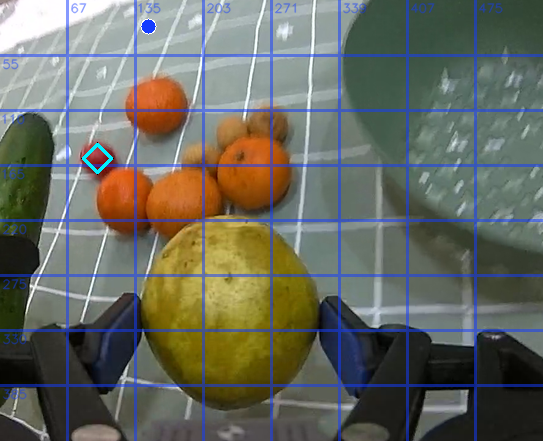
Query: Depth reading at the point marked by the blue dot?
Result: approx. 16.7 inches
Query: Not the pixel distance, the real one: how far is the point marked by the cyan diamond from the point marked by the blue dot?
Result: approx. 7.1 inches
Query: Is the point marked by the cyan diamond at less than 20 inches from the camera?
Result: yes
